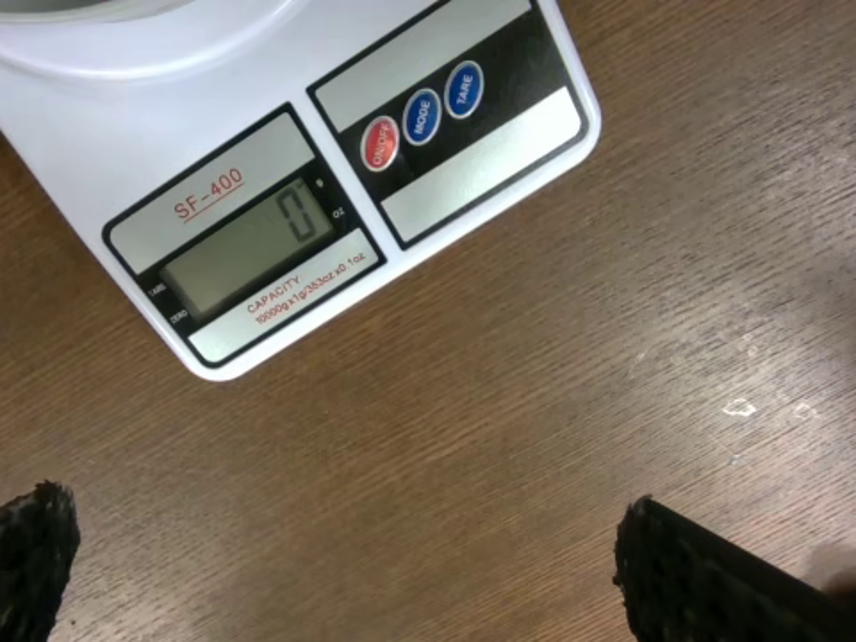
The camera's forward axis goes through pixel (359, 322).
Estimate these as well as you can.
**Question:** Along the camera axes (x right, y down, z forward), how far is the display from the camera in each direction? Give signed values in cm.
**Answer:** (-2.3, -2.8, 17.7)

